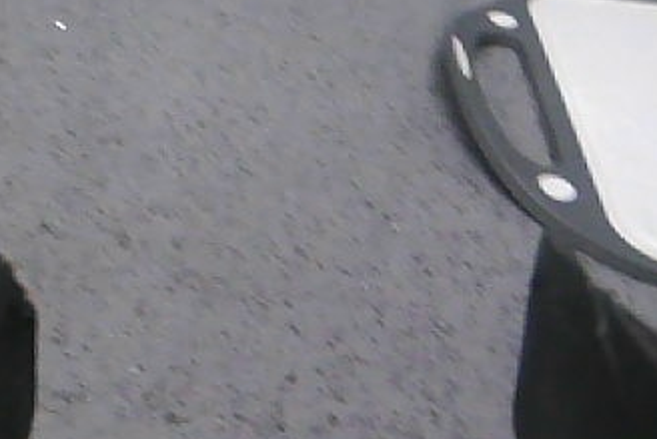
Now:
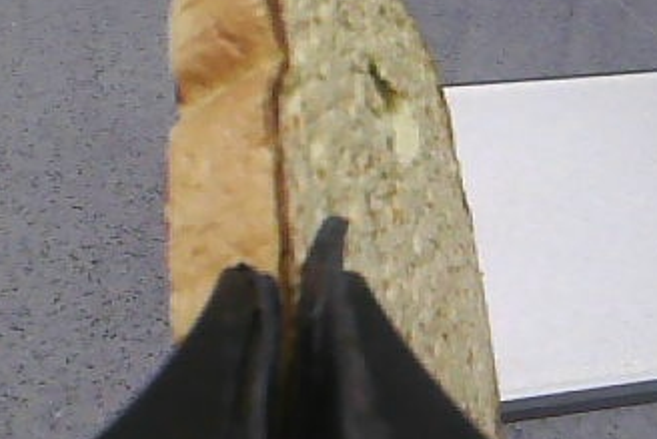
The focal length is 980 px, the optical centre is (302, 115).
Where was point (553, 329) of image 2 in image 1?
out of view
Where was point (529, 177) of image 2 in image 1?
out of view
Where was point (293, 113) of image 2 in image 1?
out of view
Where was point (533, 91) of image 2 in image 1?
out of view
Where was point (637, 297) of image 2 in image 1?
out of view
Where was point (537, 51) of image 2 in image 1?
out of view
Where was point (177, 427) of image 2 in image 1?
on the gripper
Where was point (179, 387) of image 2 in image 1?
on the gripper
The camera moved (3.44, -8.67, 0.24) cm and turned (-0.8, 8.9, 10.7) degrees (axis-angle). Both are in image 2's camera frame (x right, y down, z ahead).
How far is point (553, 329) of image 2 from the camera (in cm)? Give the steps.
Match in image 1: out of view, so can't triangulate
Depth by eye ≈ 43.5 cm
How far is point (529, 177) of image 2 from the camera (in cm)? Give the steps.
Match in image 1: out of view, so can't triangulate
Depth by eye ≈ 53.0 cm
